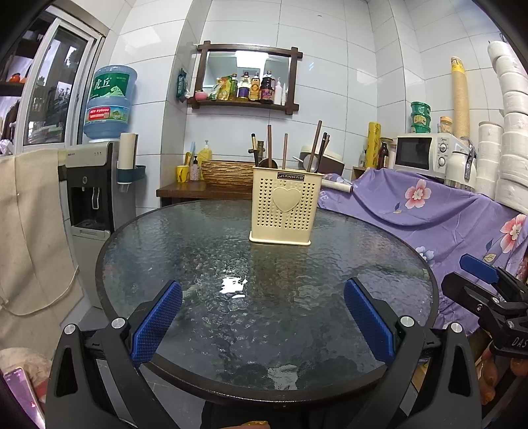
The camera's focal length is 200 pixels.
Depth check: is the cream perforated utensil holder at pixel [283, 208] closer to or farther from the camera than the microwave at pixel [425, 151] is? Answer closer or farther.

closer

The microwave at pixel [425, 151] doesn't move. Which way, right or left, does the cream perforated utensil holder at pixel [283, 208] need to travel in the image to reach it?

right

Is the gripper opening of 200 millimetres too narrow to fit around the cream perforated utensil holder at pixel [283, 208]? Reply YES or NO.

NO

